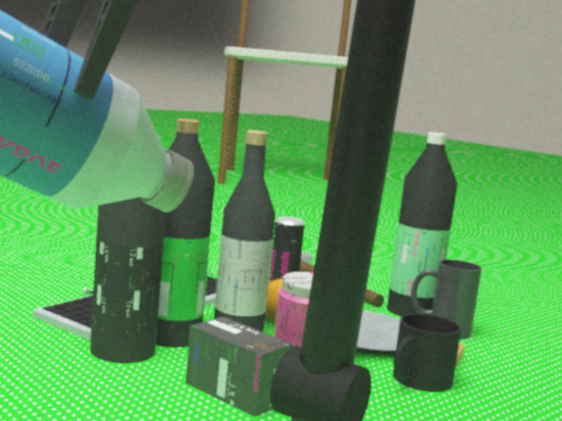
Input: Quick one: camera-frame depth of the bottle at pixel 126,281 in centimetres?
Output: 92.0cm
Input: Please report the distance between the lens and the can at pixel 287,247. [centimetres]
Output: 129.5cm
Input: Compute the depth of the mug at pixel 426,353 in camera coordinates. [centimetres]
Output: 95.5cm
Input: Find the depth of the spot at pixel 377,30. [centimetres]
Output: 63.3cm
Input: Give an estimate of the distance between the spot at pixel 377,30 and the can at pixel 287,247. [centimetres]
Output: 70.1cm
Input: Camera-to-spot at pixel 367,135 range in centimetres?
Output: 64.0cm
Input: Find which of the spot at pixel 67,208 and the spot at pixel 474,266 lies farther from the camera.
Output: the spot at pixel 67,208
